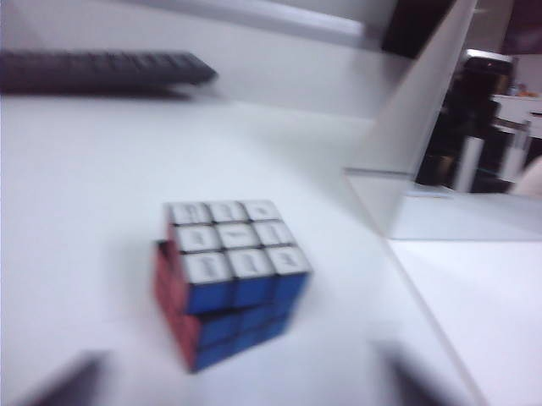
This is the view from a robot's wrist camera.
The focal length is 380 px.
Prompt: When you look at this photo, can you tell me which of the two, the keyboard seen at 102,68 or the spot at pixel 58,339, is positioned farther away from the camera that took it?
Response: The keyboard seen at 102,68

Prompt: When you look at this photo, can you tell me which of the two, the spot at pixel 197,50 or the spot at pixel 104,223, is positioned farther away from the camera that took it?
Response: The spot at pixel 197,50

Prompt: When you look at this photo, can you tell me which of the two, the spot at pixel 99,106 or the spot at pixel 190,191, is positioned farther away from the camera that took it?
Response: The spot at pixel 99,106

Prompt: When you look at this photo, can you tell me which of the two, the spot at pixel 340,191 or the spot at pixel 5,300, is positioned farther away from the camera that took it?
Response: The spot at pixel 340,191

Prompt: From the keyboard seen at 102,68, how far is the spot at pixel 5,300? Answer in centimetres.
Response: 28.6 cm

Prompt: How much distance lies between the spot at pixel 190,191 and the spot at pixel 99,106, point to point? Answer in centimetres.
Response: 17.0 cm

